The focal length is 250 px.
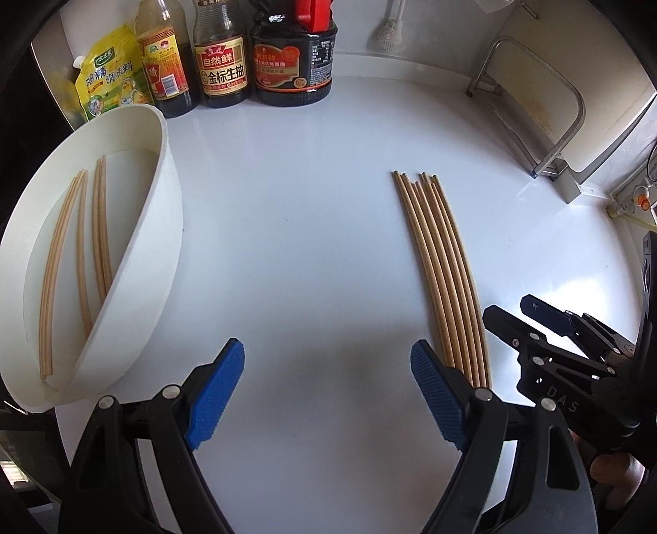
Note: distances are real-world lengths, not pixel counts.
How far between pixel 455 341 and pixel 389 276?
75mm

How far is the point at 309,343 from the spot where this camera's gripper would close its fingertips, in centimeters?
4.2

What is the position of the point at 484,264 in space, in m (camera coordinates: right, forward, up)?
(0.147, 0.205, 0.011)

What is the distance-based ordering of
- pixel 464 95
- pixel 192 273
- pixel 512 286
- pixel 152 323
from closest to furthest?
1. pixel 152 323
2. pixel 192 273
3. pixel 512 286
4. pixel 464 95

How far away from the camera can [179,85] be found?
203 millimetres

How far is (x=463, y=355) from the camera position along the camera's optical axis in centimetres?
17.0

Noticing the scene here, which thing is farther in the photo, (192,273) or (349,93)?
(349,93)

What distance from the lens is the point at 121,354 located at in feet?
0.368

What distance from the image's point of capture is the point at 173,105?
22.7cm

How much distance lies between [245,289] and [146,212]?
0.092 metres

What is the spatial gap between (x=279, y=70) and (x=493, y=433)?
13.00 inches

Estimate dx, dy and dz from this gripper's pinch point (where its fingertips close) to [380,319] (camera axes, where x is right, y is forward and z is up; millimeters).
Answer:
(38, 48, 3)

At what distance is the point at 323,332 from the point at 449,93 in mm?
450

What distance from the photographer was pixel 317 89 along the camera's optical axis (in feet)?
0.801

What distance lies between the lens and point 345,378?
162mm

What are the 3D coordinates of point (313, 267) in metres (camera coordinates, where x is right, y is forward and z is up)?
(-0.011, 0.188, 0.006)

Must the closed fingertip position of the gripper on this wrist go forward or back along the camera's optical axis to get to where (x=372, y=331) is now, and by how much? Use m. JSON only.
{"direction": "forward", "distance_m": 0.045}

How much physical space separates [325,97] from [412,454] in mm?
391

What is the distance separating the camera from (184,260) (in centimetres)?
18.1

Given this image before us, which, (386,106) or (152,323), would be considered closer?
(152,323)

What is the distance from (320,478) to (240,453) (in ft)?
0.192

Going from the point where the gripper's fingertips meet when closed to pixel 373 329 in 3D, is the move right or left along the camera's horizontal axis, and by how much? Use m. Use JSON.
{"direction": "right", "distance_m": 0.033}

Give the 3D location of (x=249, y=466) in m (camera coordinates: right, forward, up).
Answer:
(-0.055, 0.132, -0.133)

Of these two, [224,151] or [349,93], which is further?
[349,93]

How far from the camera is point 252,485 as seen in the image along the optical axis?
0.413 feet

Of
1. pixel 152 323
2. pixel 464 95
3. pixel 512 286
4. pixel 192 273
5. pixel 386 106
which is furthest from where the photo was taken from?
pixel 464 95

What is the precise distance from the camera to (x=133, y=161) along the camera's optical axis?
0.185 meters
